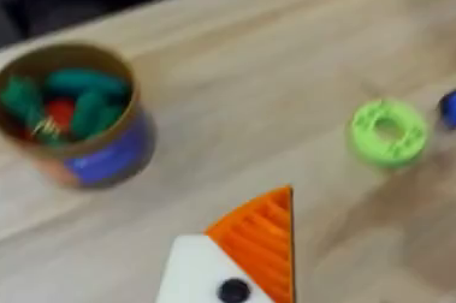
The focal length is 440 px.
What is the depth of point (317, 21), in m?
0.627
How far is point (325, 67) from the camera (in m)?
0.582
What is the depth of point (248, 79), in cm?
56.4
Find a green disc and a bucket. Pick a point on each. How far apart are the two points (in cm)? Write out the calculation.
Green disc: at (389, 130), depth ≈ 53.1 cm
Bucket: at (95, 162), depth ≈ 42.1 cm
Offset across the image ≈ 31.0 cm
Depth offset = 53.1 − 42.1 = 11.0 cm
Total distance = √(offset across the image² + depth offset²) = √(31.0² + 11.0²) = 32.9 cm
